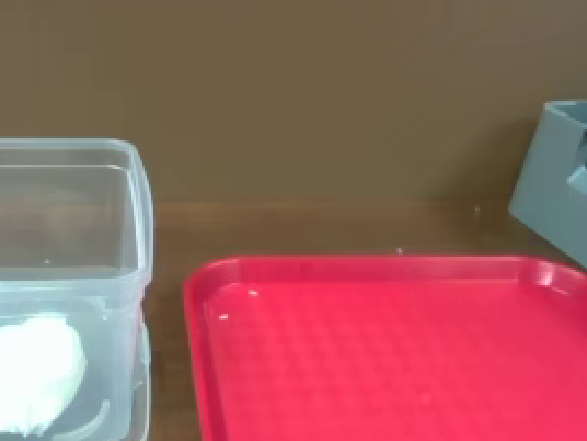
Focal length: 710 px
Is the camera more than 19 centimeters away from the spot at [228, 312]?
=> yes
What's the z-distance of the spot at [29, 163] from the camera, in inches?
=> About 16.8 inches from the camera.
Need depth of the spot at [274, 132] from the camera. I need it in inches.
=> Around 24.2 inches.
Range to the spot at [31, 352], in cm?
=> Around 33.7 centimeters.
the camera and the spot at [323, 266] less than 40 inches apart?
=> yes
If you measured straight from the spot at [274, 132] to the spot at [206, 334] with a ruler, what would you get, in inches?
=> Looks like 9.3 inches.
